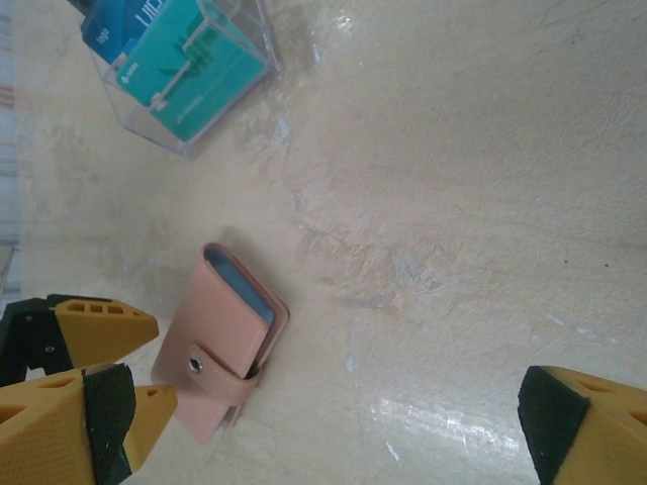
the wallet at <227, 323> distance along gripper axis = 10.9 cm
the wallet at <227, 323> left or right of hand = left
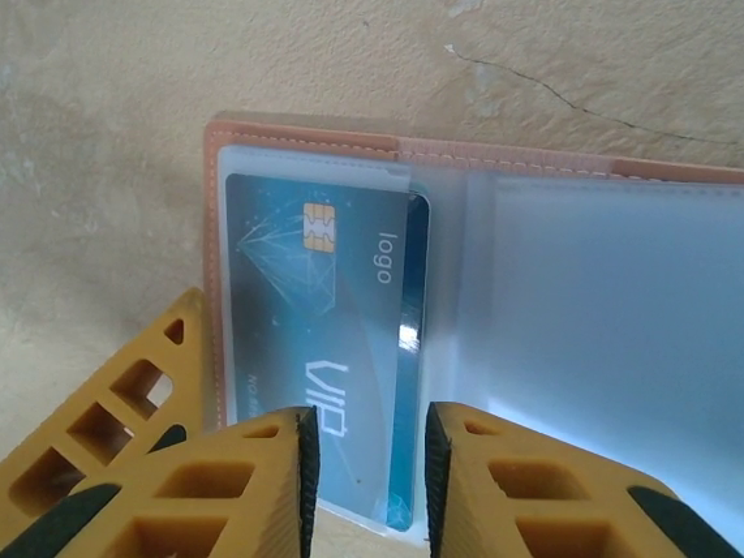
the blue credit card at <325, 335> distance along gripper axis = 3.4 cm
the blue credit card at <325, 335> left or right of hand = left
